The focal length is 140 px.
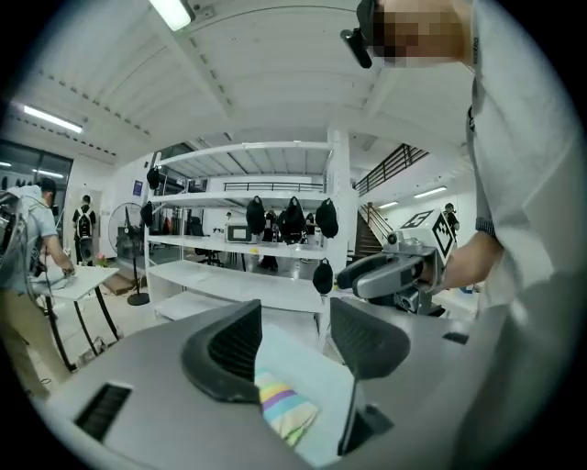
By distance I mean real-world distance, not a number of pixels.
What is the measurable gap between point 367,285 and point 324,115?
2049 mm

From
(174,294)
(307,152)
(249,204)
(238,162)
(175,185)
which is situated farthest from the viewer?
(175,185)

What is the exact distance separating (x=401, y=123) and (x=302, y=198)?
190.0cm

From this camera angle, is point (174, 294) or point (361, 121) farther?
point (174, 294)

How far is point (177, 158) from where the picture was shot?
103.9cm

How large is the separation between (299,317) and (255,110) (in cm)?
270.6

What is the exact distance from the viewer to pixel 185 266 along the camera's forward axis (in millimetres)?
1435

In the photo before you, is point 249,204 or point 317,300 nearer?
point 249,204

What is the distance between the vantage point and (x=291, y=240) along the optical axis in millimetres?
946

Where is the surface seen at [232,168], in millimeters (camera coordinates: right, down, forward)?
(-708, -763, 1429)

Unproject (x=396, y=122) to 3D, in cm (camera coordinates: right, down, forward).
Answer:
(137.9, -150.2, 128.3)

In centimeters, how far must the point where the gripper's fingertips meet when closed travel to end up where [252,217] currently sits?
86.2

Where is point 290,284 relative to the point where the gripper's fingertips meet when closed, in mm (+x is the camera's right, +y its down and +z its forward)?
(-46, 475, 1302)

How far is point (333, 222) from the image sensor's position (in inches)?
34.42

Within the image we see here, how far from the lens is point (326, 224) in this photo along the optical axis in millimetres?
881

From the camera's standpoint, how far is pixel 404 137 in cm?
137.3

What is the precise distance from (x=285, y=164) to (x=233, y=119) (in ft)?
3.883

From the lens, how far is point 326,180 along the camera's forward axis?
4.920ft

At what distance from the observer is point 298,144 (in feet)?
3.075

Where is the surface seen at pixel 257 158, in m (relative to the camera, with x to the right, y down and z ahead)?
(-0.353, -0.736, 1.212)

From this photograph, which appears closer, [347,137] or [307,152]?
[307,152]

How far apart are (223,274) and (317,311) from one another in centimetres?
110.3

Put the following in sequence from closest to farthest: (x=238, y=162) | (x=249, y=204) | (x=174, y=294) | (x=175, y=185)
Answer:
(x=249, y=204)
(x=238, y=162)
(x=174, y=294)
(x=175, y=185)

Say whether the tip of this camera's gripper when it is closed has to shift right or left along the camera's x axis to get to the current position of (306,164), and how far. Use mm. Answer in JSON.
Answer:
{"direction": "right", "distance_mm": 124}

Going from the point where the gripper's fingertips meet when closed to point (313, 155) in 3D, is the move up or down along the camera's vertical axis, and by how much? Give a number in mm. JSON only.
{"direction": "up", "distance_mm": 750}

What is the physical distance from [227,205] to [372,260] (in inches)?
64.49

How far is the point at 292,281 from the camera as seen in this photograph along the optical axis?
149.2 cm
